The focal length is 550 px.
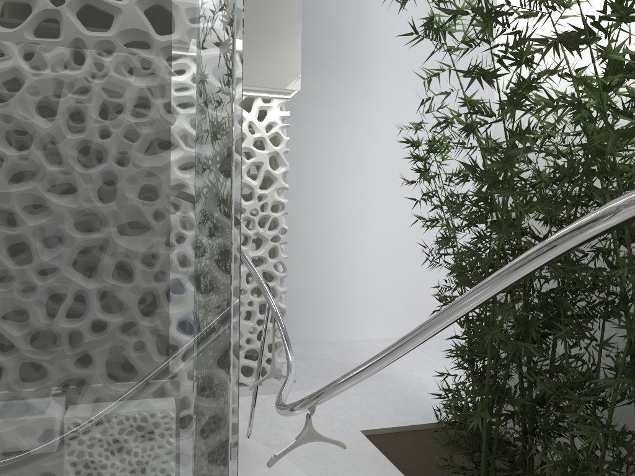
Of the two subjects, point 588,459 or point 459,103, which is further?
point 459,103

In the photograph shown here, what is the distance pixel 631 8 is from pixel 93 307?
9.14 ft

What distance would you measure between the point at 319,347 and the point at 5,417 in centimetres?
725

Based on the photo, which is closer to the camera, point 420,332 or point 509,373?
point 420,332

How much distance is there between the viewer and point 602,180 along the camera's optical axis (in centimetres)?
262

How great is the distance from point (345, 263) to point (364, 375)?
6.22m

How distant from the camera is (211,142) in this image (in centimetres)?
95

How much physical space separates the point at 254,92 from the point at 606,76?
11.7ft

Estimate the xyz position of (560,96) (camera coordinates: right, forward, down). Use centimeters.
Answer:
(138, 312, -80)

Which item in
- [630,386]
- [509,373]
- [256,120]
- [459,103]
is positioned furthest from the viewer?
[459,103]

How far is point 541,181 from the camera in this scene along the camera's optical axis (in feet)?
11.1

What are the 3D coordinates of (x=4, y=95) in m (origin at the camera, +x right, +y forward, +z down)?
(-0.49, 0.86, -0.22)

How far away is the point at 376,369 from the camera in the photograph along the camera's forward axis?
2167mm

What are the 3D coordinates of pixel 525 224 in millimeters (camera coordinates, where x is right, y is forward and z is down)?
(1774, 4690, -114)

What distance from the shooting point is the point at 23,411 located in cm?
88

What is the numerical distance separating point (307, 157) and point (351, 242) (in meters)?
1.46

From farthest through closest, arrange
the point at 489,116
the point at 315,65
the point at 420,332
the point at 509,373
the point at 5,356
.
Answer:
the point at 315,65 > the point at 509,373 > the point at 489,116 > the point at 420,332 > the point at 5,356

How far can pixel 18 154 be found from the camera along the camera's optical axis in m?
0.87

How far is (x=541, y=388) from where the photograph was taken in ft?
10.2

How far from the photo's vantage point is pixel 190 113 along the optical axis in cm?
94

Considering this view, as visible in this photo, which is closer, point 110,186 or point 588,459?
point 110,186

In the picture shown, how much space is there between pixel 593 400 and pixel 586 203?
44.2 inches

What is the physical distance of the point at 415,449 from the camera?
458 cm
